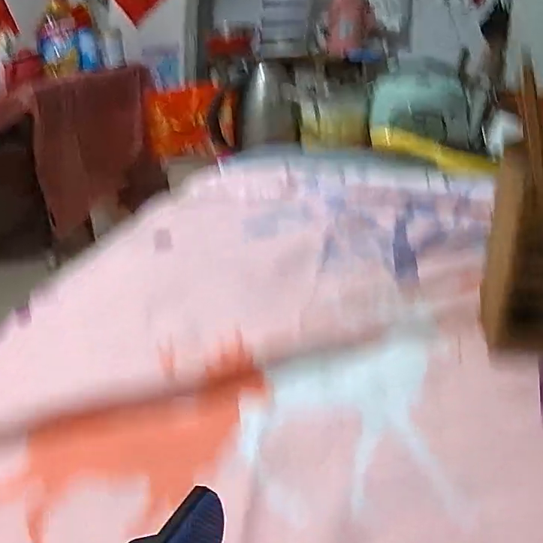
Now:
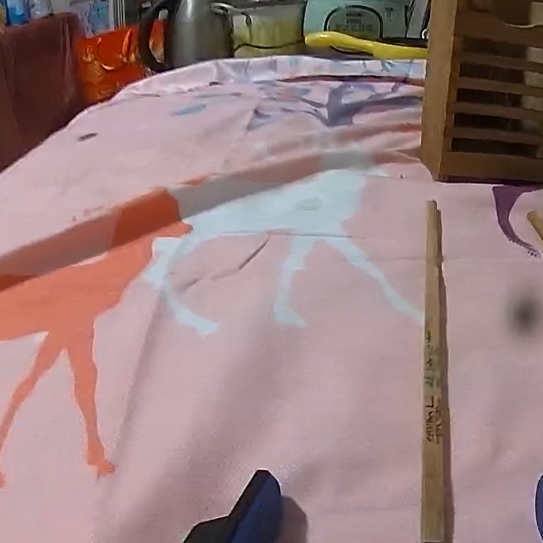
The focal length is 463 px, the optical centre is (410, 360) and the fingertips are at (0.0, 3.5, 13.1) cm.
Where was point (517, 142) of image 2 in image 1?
out of view
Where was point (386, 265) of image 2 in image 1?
[444, 458]
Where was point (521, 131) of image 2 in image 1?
out of view
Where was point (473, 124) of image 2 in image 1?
[528, 298]
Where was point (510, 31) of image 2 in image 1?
out of view
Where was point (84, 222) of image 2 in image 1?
[172, 368]
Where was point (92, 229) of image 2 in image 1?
[181, 378]
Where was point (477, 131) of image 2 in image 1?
[531, 304]
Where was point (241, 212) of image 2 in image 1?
[319, 384]
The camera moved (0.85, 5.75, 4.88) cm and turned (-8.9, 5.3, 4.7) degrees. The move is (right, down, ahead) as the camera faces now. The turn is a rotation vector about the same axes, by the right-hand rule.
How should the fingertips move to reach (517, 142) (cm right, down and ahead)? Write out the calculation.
Match in image 1: out of view, so can't triangulate
Depth by eye ≈ 27.1 cm
Right of the camera ≈ 6.9 cm
Down from the camera ≈ -14.2 cm
Offset = (right, down, depth) - fingertips = (6.9, -14.2, 27.1) - (0.0, 3.5, 13.1) = (6.9, -17.7, 14.0) cm
Between the fingers? no
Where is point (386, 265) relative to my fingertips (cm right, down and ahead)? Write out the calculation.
Match in image 1: (444, 458)
Lens distortion: small
Without the rotation = (444, 458) rotated by (8.9, -5.3, -4.7) degrees = (406, 383)
Disparity in y = 383 - 265 = 118 px
Pixels from centre = 383 - 360 = 23 px
Depth = (focal length × move down - pixels from centre × move ahead) / disparity = (463 × 5.75 - 23 × 4.88) / 118 = (2662.25 - 112.24) / 118 = 2550.01 / 118 = 21.6 cm
Right of the camera = (x - centre x) × depth / focal length = (386 - 410) × 21.6 / 463 = -1.1 cm
Down from the camera = (y - centre y) × depth / focal length = (265 - 360) × 21.6 / 463 = -4.4 cm
Offset = (right, down, depth) - fingertips = (-1.1, -4.4, 21.6) - (0.0, 3.5, 13.1) = (-1.1, -7.9, 8.5) cm
Between the fingers? no
